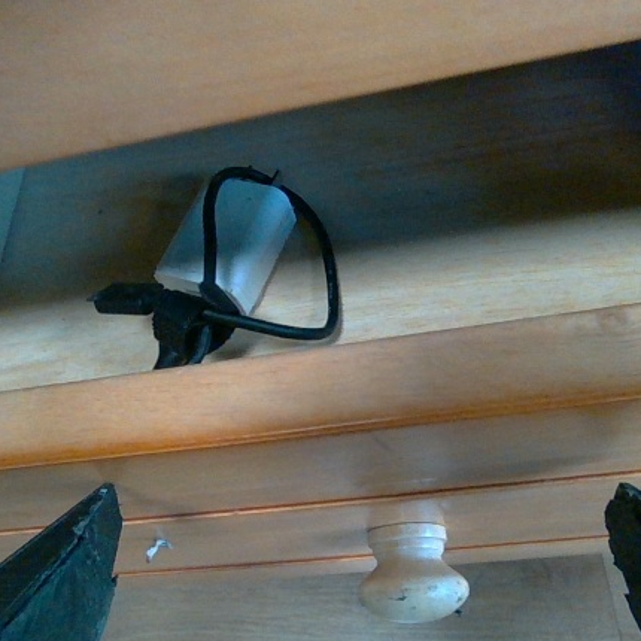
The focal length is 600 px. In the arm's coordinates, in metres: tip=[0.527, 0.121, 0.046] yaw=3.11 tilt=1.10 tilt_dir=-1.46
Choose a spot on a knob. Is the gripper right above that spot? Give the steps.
Knob: at (412, 571)
Where the gripper would land: (351, 497)
Error right in the image ≈ 0.006 m
Error up in the image ≈ -0.005 m
Image right, in the arm's axes = (cos(yaw), sin(yaw)) = (cos(3.11), sin(3.11)) = (-1.000, 0.032)
Image up, in the arm's axes = (-sin(yaw), cos(yaw)) = (-0.032, -1.000)
Move = error right × image right + error up × image up = 0.006 × (-1.000, 0.032) + (-0.005) × (-0.032, -1.000) = (-0.006, 0.005) m
Target = tip + move = (0.527, 0.121) + (-0.006, 0.005) = (0.521, 0.126) m
Length of the move = √((-0.006)² + 0.005²) = 0.008 m
Lined up (within 0.02 m)? 0.008 < 0.02, so yes
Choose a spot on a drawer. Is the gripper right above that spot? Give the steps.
Drawer: at (273, 401)
Where the gripper would land: (351, 497)
Error right in the image ≈ -0.007 m
Error up in the image ≈ 0.007 m
Image right, in the arm's axes = (cos(yaw), sin(yaw)) = (cos(3.11), sin(3.11)) = (-1.000, 0.032)
Image up, in the arm's axes = (-sin(yaw), cos(yaw)) = (-0.032, -1.000)
Move = error right × image right + error up × image up = -0.007 × (-1.000, 0.032) + 0.007 × (-0.032, -1.000) = (0.007, -0.007) m
Target = tip + move = (0.527, 0.121) + (0.007, -0.007) = (0.534, 0.114) m
Length of the move = √(0.007² + (-0.007)²) = 0.010 m
Lined up (within 0.02 m)? 0.010 < 0.02, so yes
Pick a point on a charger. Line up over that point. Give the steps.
Charger: at (227, 254)
Where the gripper would land: (351, 497)
Error right in the image ≈ -0.052 m
Error up in the image ≈ 0.110 m
Image right, in the arm's axes = (cos(yaw), sin(yaw)) = (cos(3.11), sin(3.11)) = (-1.000, 0.032)
Image up, in the arm's axes = (-sin(yaw), cos(yaw)) = (-0.032, -1.000)
Move = error right × image right + error up × image up = -0.052 × (-1.000, 0.032) + 0.110 × (-0.032, -1.000) = (0.048, -0.112) m
Target = tip + move = (0.527, 0.121) + (0.048, -0.112) = (0.575, 0.009) m
Length of the move = √(0.048² + (-0.112)²) = 0.122 m
Already lined up (within 0.02 m)? 0.122 ≥ 0.02, so no
